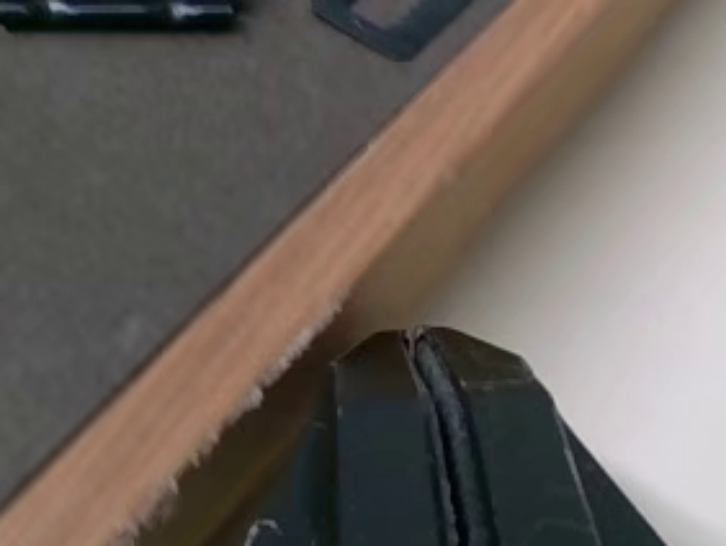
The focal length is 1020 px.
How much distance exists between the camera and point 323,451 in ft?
0.235

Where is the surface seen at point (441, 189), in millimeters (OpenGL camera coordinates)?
(8, 8, -103)

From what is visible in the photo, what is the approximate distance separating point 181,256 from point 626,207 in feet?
0.219

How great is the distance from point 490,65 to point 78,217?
1.89 inches

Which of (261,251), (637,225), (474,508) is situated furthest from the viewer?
(637,225)

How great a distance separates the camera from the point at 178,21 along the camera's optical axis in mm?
121

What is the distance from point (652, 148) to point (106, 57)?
77 millimetres

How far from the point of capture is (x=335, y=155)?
0.106 meters

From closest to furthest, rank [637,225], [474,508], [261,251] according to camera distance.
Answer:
1. [474,508]
2. [261,251]
3. [637,225]

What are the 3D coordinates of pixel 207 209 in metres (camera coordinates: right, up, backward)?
(-0.016, 0.006, -0.103)

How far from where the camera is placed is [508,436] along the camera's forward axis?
7.2cm

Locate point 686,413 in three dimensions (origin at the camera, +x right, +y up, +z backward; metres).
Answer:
(0.037, -0.016, -0.118)

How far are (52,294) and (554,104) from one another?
6.2 centimetres

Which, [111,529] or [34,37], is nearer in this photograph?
[111,529]

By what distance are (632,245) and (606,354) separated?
1.8cm

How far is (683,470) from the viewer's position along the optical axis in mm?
113

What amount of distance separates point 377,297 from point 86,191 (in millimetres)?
33

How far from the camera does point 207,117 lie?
0.112m

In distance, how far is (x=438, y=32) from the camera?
119 mm

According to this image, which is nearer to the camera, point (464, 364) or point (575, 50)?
point (464, 364)

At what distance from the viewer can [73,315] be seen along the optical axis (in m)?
0.096

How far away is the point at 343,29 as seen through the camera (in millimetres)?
120

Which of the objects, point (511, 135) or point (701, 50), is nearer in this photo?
point (511, 135)
